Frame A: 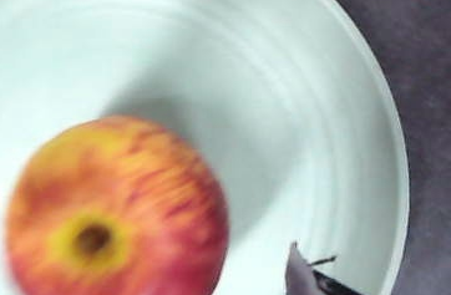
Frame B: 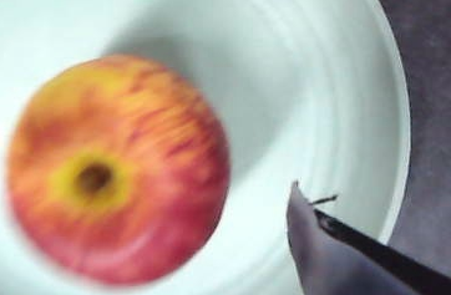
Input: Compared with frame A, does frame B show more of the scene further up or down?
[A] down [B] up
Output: [A]
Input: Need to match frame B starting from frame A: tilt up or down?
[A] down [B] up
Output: [A]
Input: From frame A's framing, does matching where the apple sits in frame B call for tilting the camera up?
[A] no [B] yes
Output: [A]
